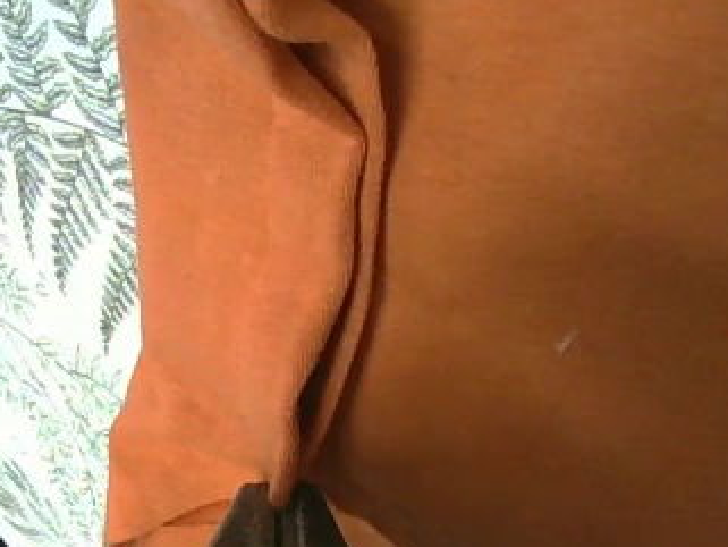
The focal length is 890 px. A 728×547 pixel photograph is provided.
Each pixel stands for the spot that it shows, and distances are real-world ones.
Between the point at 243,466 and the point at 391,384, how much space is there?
3.5 cm

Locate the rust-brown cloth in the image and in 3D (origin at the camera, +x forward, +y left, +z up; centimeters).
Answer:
[586, 266], at (10.6, -2.5, 0.1)

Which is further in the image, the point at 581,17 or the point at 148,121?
the point at 148,121

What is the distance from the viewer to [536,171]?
0.106 meters

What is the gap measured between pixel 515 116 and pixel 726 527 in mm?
53

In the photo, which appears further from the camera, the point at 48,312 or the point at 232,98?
the point at 48,312

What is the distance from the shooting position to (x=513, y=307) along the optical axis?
0.374ft

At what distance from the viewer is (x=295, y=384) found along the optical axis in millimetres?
134

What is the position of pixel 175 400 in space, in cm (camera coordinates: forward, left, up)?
(16.1, 3.5, -2.3)

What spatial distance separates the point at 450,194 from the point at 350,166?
14 mm

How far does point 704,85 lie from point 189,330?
0.091 meters

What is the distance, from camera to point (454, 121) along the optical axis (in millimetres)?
112

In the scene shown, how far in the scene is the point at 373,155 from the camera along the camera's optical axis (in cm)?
12.0

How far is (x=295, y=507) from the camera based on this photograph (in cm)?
12.5

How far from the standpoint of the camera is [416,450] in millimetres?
133

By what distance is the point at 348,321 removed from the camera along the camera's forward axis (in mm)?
132

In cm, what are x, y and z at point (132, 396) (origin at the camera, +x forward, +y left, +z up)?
(17.0, 4.5, -2.4)
